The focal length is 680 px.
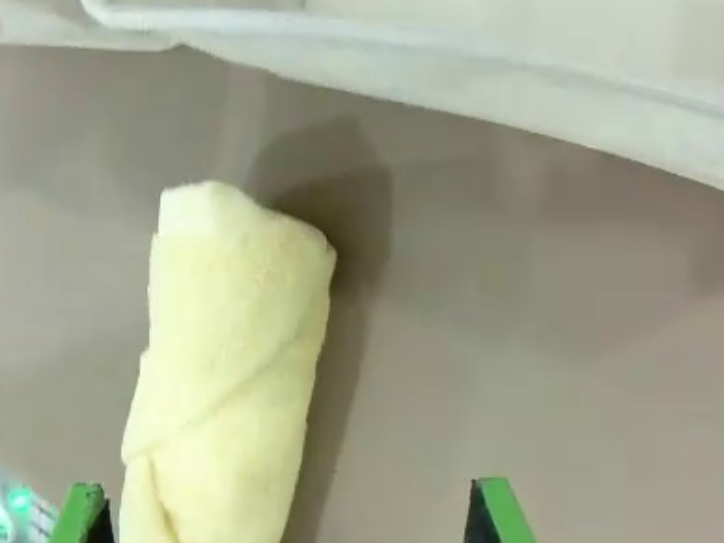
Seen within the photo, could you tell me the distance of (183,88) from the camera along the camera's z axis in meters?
0.343

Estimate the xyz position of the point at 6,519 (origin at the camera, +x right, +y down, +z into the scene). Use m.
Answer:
(-0.406, 0.281, 0.669)

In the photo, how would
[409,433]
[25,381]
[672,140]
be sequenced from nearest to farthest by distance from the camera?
[672,140]
[409,433]
[25,381]

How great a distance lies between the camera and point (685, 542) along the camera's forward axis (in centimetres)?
24.1

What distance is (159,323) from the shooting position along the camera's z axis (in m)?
0.264

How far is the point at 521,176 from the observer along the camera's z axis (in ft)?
0.872

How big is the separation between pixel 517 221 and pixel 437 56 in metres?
0.125

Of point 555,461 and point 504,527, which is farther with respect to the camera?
point 555,461

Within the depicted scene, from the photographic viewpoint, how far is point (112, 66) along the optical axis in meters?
0.367

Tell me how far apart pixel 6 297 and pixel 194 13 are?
34.2cm

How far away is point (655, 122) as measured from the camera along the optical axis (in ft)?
0.504

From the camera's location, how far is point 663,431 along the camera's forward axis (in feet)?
0.804

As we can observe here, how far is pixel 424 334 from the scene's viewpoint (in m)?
0.291

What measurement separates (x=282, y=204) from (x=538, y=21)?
5.66 inches

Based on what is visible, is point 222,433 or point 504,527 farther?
point 222,433

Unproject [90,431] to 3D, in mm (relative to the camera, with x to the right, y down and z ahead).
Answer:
(-173, 101, 403)

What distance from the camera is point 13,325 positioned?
17.13 inches

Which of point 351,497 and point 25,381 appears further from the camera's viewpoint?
point 25,381

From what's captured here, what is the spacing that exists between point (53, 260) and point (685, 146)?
14.67 inches

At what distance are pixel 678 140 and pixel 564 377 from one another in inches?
4.97

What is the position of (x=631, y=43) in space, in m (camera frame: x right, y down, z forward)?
(0.104, -0.088, 0.239)

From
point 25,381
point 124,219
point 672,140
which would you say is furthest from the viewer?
point 25,381

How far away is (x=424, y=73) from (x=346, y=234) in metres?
0.131
